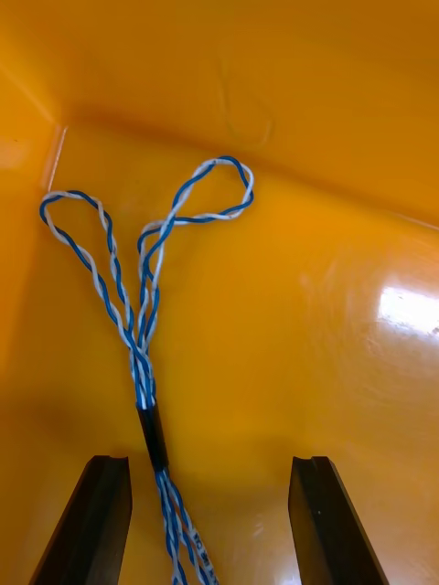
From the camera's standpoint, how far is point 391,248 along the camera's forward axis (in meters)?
0.105

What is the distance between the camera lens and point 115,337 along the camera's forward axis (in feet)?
0.345

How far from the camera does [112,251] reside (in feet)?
0.338

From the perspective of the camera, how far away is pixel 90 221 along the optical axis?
10.2 cm

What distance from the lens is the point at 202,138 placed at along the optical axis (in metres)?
0.096

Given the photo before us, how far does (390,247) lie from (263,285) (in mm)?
39

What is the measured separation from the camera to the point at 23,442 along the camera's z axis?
0.353ft

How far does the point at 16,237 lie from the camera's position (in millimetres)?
96

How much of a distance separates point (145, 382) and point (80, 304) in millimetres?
29

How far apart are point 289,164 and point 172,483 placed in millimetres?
98

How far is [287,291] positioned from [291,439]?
0.045m

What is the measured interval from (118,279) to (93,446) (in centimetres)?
5.1

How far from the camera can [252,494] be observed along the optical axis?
0.359 feet

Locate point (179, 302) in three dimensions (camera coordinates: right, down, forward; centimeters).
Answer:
(-0.9, 0.3, 10.4)

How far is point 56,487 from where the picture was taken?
0.109 metres

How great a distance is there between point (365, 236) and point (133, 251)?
0.221ft

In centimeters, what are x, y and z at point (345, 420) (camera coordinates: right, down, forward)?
(4.0, 3.9, 10.9)

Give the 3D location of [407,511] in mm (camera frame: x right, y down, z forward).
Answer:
(61, 69, 111)
